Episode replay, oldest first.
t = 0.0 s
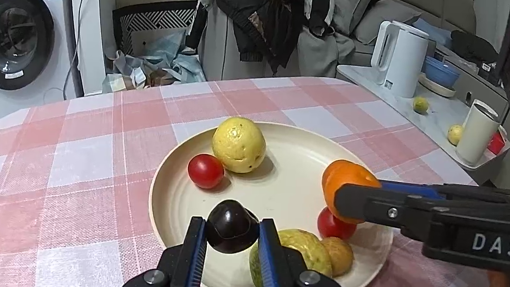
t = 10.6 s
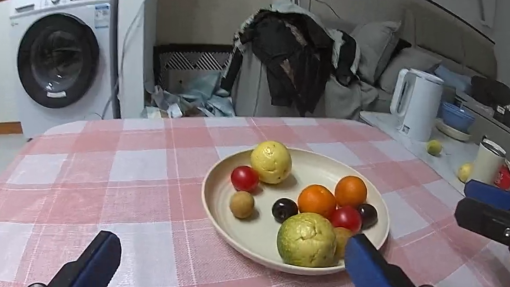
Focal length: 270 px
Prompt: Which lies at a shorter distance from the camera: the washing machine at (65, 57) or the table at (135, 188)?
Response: The table

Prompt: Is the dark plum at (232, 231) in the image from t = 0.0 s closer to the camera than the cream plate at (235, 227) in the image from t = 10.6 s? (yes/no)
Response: Yes

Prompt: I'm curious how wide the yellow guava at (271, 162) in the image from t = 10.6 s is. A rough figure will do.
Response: Roughly 4 cm

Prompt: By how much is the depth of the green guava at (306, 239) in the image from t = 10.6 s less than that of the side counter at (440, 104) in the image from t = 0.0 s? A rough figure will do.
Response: 55 cm

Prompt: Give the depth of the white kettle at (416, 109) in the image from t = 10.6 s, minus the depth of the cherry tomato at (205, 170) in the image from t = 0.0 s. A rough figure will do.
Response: 50 cm

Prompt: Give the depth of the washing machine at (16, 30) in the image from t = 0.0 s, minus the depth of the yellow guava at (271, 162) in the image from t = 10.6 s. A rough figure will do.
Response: 61 cm

